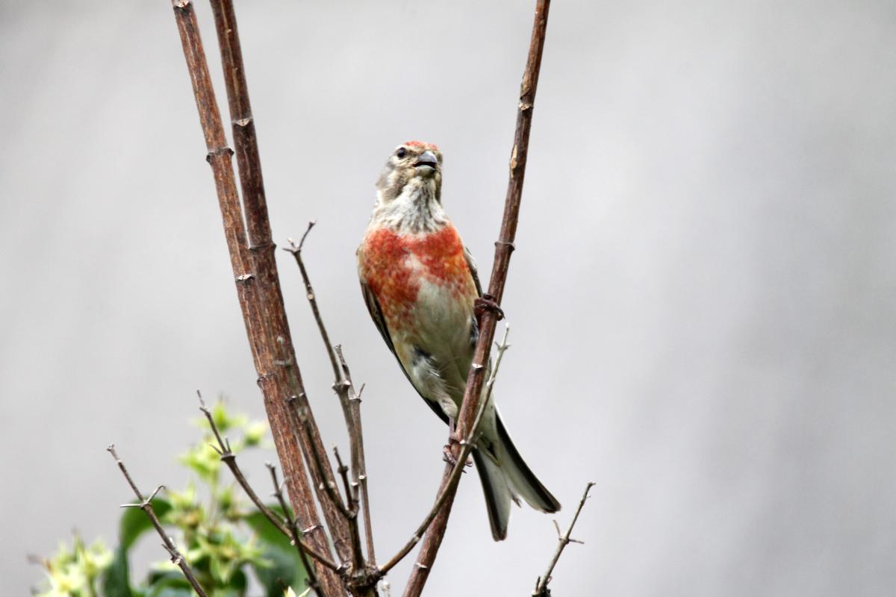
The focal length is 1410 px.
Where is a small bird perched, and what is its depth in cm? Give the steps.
Position in the image: (435, 313)
Opposite edges: (387, 160), (505, 536)
Span in the image = sqrt((505 - 387)^2 + (536 - 160)^2) = 394 px
Physical span: about 13.0 cm
Depth = focal length * physical span / span in the image = 1410 * 13.0 / 394 = 46.5 cm
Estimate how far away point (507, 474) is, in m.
0.444
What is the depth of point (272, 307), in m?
0.319
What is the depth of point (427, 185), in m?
0.462
